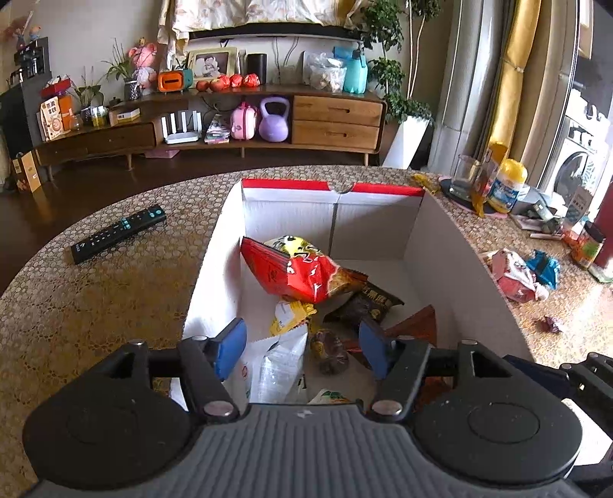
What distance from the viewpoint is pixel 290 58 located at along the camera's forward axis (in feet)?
4.95

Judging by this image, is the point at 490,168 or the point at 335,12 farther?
the point at 335,12

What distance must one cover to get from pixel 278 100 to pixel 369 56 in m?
0.64

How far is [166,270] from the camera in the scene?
0.33m

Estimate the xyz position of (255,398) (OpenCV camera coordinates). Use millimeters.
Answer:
(-35, 105, 191)

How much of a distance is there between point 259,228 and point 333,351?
16.2 centimetres

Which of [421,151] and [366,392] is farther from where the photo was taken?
[421,151]

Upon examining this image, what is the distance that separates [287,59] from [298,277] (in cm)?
179.5

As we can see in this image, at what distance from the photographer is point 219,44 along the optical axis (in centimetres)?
140.6

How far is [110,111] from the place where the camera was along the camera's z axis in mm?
1331

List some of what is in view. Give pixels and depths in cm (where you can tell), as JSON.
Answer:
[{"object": "red chip bag", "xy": [299, 268], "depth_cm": 25.3}, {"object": "black remote", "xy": [119, 234], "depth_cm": 35.1}, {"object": "black packet", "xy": [368, 303], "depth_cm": 27.2}, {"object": "yellow packet", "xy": [287, 314], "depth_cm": 24.7}, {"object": "small dark wrapped snack", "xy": [330, 349], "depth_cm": 23.5}, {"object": "clear wrapper", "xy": [280, 364]}]

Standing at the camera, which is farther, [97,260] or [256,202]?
[97,260]

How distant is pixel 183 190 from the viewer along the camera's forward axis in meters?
0.47

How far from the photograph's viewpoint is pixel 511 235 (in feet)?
1.46

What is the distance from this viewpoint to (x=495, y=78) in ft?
3.69

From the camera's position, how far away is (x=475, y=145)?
1422 millimetres

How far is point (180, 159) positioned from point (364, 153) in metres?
1.18

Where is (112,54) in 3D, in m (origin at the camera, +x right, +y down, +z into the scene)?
(-1.331, -1.403, 1.285)
